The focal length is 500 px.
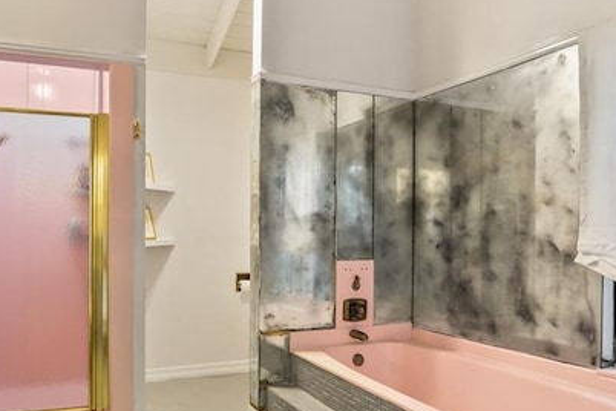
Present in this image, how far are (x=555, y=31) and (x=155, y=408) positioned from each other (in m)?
3.06

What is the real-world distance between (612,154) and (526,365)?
1110 millimetres

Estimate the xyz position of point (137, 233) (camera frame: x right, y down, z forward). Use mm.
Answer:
(-943, 156, 2636)

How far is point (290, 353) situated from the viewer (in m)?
2.93

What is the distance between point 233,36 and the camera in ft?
13.1

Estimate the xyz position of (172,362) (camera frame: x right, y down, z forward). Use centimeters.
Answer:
(-106, 123, 372)

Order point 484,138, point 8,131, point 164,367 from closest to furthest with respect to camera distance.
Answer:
point 8,131, point 484,138, point 164,367

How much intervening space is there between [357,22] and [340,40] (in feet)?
0.61

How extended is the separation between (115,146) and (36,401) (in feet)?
4.66

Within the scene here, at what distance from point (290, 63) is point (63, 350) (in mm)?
2111

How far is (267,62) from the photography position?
3.02m

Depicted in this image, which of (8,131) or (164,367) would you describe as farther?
(164,367)

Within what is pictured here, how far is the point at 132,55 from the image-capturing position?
2.68 metres

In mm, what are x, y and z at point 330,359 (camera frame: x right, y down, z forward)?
(119, 873, 2794)

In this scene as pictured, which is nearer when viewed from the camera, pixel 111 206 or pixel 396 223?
pixel 111 206

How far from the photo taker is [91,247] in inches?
101

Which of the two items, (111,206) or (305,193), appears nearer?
(111,206)

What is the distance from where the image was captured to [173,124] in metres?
3.85

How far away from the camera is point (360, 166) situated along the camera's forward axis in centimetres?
332

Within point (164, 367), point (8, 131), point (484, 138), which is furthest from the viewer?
point (164, 367)

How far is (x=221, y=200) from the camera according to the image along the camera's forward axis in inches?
158

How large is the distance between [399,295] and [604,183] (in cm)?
145

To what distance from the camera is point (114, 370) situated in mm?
2514
